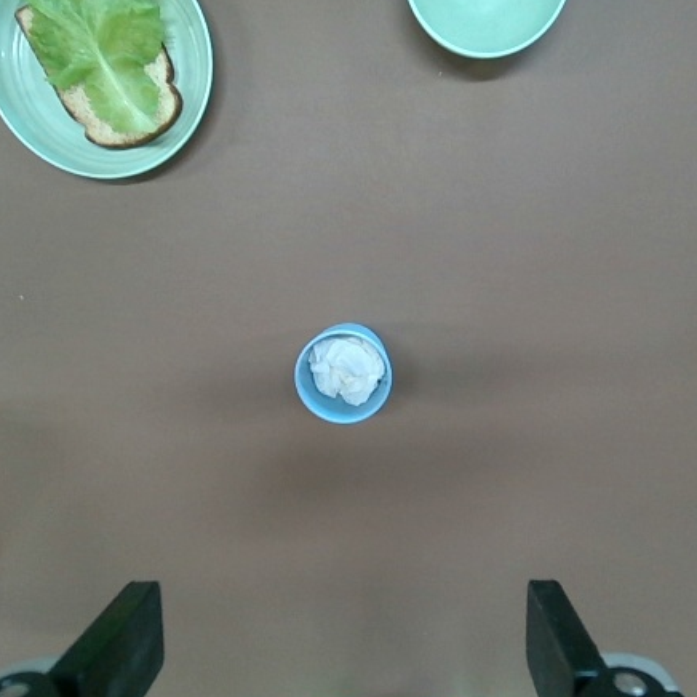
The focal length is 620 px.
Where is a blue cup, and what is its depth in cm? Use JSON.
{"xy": [328, 408], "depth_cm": 54.3}
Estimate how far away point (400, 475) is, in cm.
63.3
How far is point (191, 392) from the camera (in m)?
0.615
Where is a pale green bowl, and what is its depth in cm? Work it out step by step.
Pixel: (481, 13)
Endpoints: (416, 14), (557, 14)
Apparent size = 557 - 416 = 141 px
Actual size ≈ 11.4 cm
Depth = focal length * actual size / apparent size = 620 * 11.4 / 141 = 50.1 cm
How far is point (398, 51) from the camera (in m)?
0.546
